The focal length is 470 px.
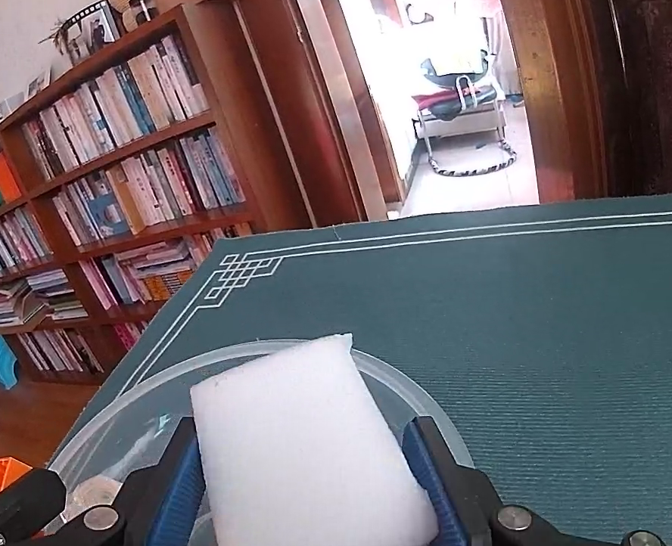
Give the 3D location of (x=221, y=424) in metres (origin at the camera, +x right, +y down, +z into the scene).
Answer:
(-0.027, 0.036, 0.105)

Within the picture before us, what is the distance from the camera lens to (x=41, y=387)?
1802 mm

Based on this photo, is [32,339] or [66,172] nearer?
[66,172]

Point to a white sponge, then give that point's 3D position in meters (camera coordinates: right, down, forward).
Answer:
[310, 470], at (-0.005, 0.042, 0.093)

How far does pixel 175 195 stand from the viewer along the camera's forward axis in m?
1.188

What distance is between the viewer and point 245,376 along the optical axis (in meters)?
0.115

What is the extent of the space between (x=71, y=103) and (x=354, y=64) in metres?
1.309

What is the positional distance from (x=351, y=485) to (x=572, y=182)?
1.297 feet

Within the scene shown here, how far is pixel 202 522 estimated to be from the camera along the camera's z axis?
19.6cm

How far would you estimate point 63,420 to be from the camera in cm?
153.5

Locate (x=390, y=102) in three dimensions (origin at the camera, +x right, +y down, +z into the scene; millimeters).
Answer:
(337, -1024, 2646)

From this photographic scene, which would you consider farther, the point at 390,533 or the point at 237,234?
the point at 237,234

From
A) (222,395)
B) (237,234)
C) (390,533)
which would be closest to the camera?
(390,533)

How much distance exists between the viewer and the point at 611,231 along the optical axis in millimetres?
305

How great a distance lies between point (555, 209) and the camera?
354 millimetres

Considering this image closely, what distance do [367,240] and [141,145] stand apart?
91.2 centimetres

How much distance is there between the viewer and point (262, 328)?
33.7 cm

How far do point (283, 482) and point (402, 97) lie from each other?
10.236ft

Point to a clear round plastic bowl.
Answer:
(430, 409)
